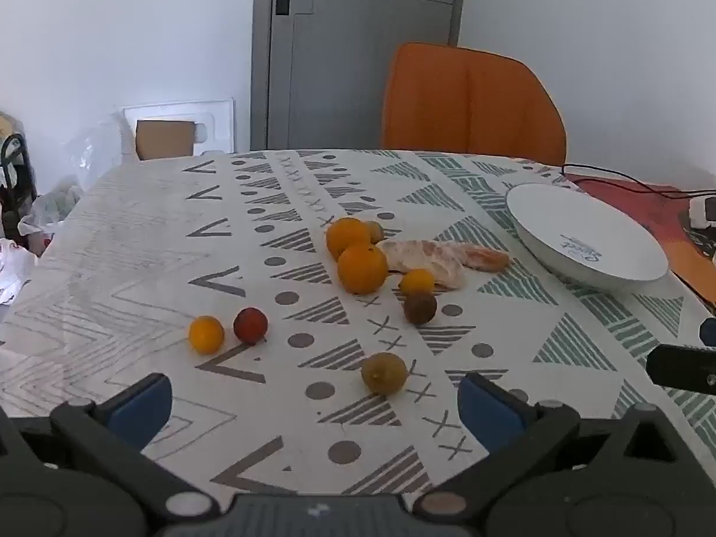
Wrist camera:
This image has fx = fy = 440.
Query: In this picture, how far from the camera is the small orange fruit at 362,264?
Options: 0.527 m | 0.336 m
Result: 0.336 m
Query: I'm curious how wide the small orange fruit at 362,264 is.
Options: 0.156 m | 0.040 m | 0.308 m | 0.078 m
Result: 0.040 m
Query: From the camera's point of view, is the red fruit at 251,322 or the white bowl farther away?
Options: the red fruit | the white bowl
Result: the white bowl
